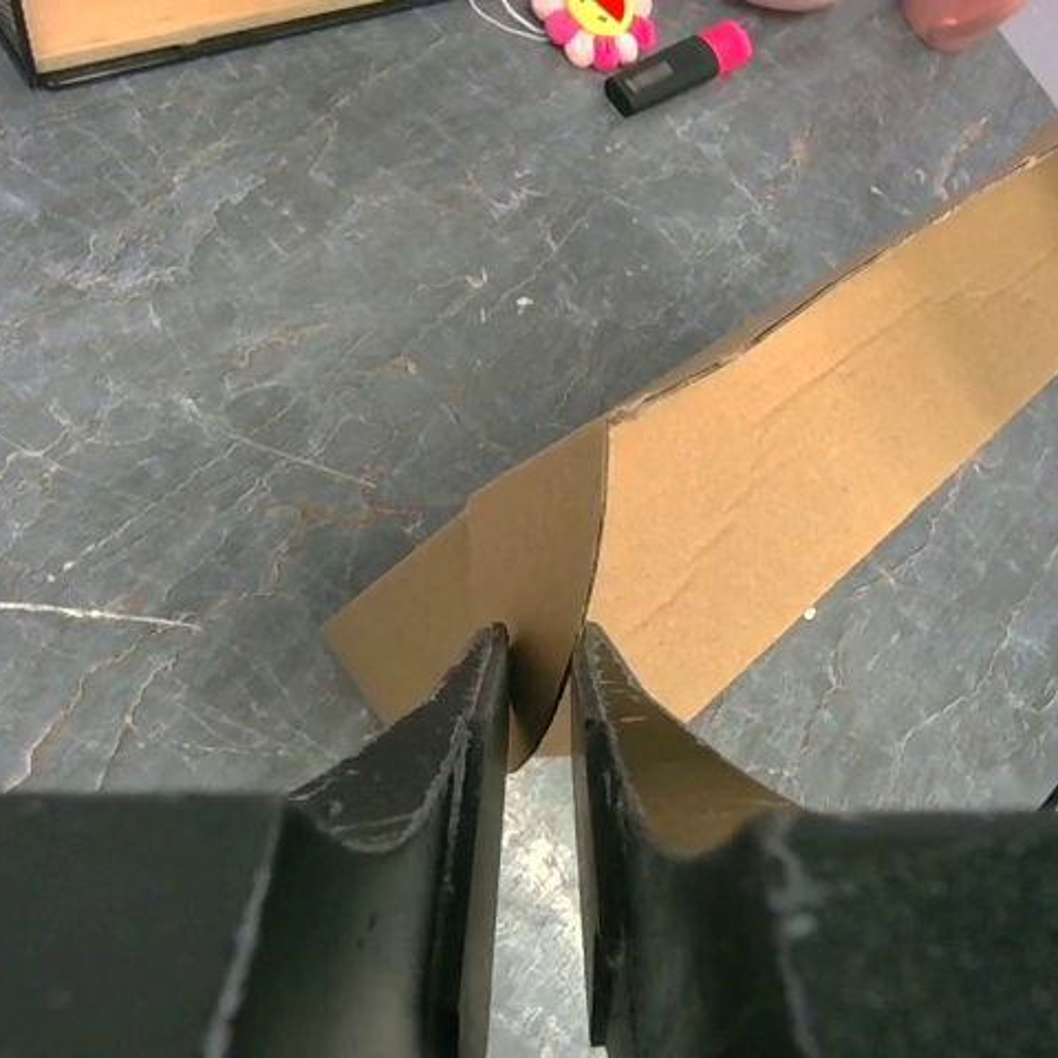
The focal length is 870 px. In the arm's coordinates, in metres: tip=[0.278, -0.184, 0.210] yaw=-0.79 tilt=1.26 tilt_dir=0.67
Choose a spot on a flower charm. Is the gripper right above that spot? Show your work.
Flower charm: at (602, 34)
Spot straight below the gripper: (538, 639)
Gap right in the picture ~ 0.096 m
Gap up in the picture ~ 0.387 m
Picture right, in the arm's axes = (cos(yaw), sin(yaw)) = (cos(-0.79), sin(-0.79)) = (0.704, -0.710)
Picture up, in the arm's axes = (-sin(yaw), cos(yaw)) = (0.710, 0.704)
Move = gap right * picture right + gap up * picture up = 0.096 * (0.704, -0.710) + 0.387 * (0.710, 0.704) = (0.342, 0.204) m
Goal = tip + move = (0.278, -0.184) + (0.342, 0.204) = (0.620, 0.020) m
Length of the move = sqrt(0.342**2 + 0.204**2) = 0.398 m
Lined up (within 0.02 m)? 0.398 >= 0.02, so no
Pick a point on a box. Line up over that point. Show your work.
Box: at (695, 516)
Spot straight below the gripper: (538, 639)
Gap right in the picture ~ 0.040 m
Gap up in the picture ~ 0.033 m
Picture right, in the arm's axes = (cos(yaw), sin(yaw)) = (cos(-0.79), sin(-0.79)) = (0.704, -0.710)
Picture up, in the arm's axes = (-sin(yaw), cos(yaw)) = (0.710, 0.704)
Move = gap right * picture right + gap up * picture up = 0.040 * (0.704, -0.710) + 0.033 * (0.710, 0.704) = (0.052, -0.005) m
Goal = tip + move = (0.278, -0.184) + (0.052, -0.005) = (0.330, -0.189) m
Length of the move = sqrt(0.052**2 + (-0.005)**2) = 0.052 m
Lined up already (within 0.02 m)? 0.052 >= 0.02, so no
